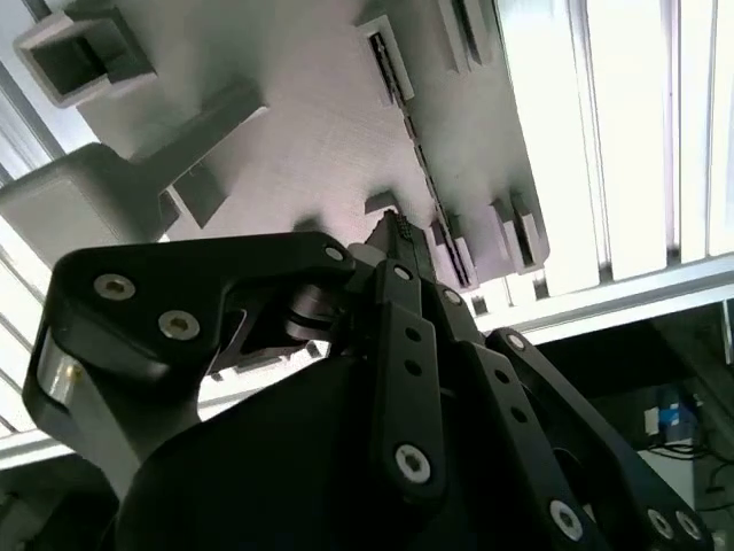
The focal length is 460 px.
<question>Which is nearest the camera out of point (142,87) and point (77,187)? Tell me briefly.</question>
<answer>point (77,187)</answer>
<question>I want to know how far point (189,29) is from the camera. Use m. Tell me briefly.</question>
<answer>Its depth is about 0.211 m.</answer>
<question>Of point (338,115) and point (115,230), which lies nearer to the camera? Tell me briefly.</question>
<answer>Going with point (115,230).</answer>
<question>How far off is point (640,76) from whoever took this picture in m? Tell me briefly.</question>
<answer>Approximately 0.219 m.</answer>
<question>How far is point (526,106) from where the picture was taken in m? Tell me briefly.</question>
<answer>Close to 0.227 m.</answer>
